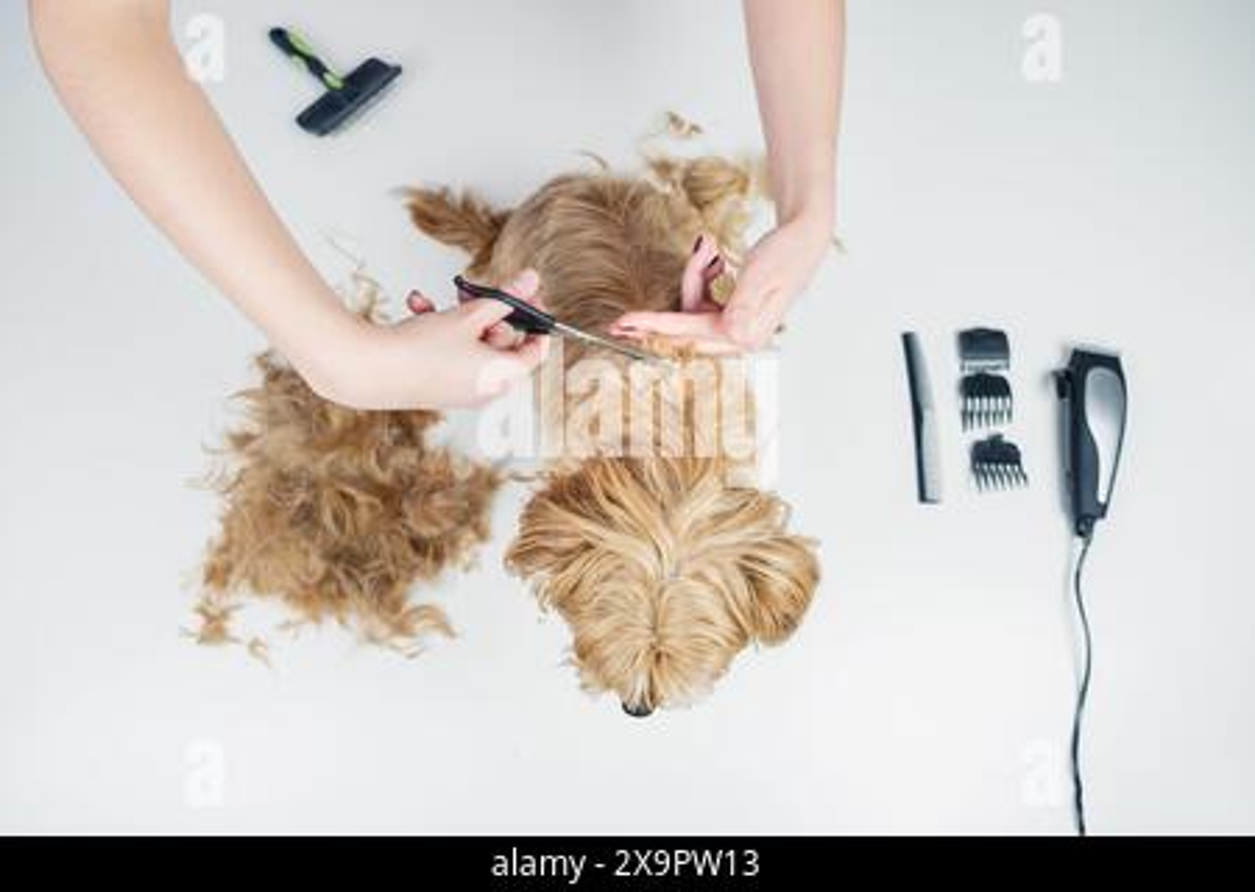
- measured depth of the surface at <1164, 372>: 159 cm.
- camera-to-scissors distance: 129 cm.
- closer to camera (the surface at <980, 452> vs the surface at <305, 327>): The surface at <305, 327>.
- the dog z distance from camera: 137 cm.
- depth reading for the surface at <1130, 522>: 158 cm.
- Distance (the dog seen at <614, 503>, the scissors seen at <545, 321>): 18 cm.
